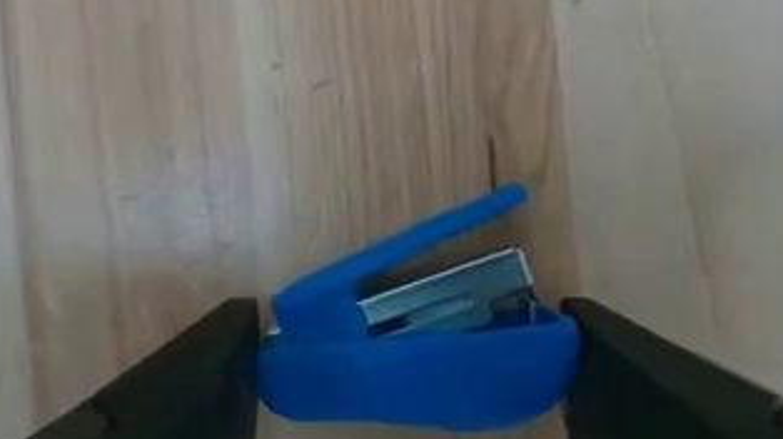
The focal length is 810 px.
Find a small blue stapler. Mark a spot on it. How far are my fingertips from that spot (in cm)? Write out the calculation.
Where the fingertips would meet: at (416, 333), depth ≈ 11.0 cm
Small blue stapler: at (412, 347), depth ≈ 9.8 cm
Forward = object depth - fingertip depth = 9.8 - 11.0 = -1.2 cm
Right of the fingertips ≈ -0.2 cm
Down from the fingertips ≈ 0.0 cm
Distance = sqrt(forward^2 + right^2 + down^2) = sqrt((-1.2)^2 + (-0.2)^2 + 0.0^2) = 1.2 cm
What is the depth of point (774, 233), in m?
0.110
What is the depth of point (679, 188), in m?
0.110
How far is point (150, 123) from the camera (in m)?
0.113
